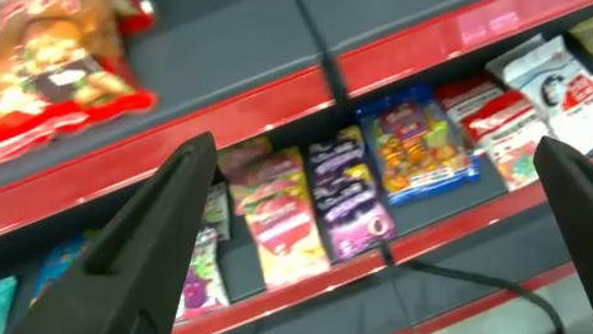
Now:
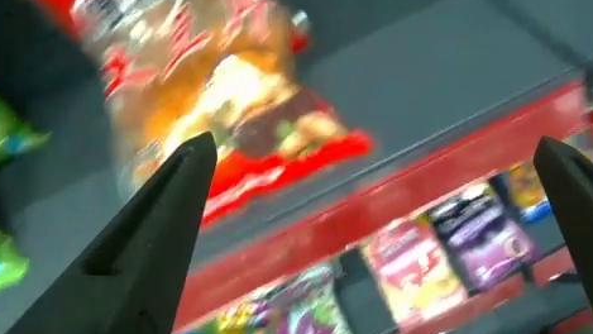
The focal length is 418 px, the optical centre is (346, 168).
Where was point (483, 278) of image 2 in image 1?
[345, 251]
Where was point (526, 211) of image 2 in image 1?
[393, 196]
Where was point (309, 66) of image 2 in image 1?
[145, 41]
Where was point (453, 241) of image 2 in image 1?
[328, 217]
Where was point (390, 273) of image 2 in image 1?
[265, 239]
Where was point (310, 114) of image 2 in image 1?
[99, 73]
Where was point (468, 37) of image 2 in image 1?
[262, 26]
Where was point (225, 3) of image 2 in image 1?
out of view
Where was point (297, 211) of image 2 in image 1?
[86, 147]
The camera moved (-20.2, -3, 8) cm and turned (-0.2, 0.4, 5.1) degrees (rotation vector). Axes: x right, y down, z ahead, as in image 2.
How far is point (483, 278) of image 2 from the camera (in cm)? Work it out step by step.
In image 1: (345, 251)
Lens distortion: small
Corrected for the turn = (345, 251) rotated by (0.2, -0.4, -5.1) degrees = (349, 249)
Shift in x = 349 - 483 = -134 px
Pixels from centre = 349 - 346 = 3 px
Depth = (focal length * move right - pixels from centre * move ahead) / shift = (418 * (-20.2) - 3 * 8) / (-134) = (-8443.6 - 24) / (-134) = -8467.6 / (-134) = 63.2 cm
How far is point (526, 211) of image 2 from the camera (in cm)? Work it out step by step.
In image 1: (393, 196)
Lens distortion: small
Corrected for the turn = (393, 196) rotated by (0.2, -0.4, -5.1) degrees = (392, 190)
Shift in x = 392 - 526 = -134 px
Pixels from centre = 392 - 346 = 46 px
Depth = (focal length * move right - pixels from centre * move ahead) / shift = (418 * (-20.2) - 46 * 8) / (-134) = (-8443.6 - 368) / (-134) = -8811.6 / (-134) = 65.8 cm
